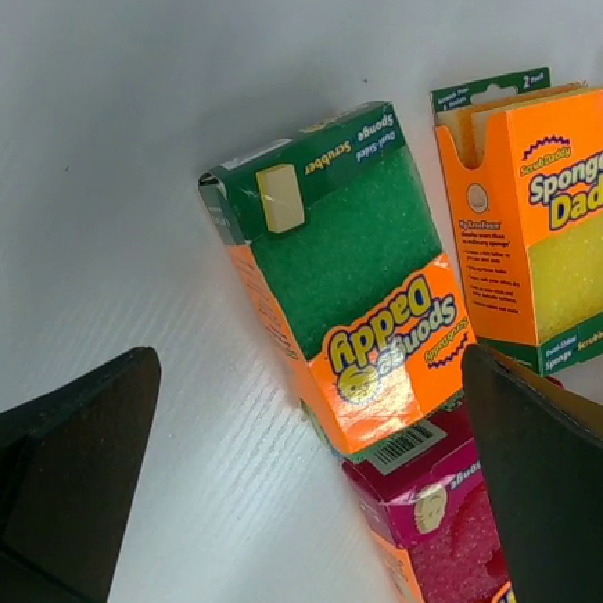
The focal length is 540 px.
What's the forward offset of the yellow Sponge Daddy pack at (542, 168) from the fingertips along the tool axis?

Close to 3.8 inches.

Looking at the gripper, is the yellow Sponge Daddy pack at (542, 168) off to its left or its right?

Right, as far as I can tell.

How big is the sideways gap from the hand to the magenta pack at (419, 487), and which way?

Something like 1.9 inches right.

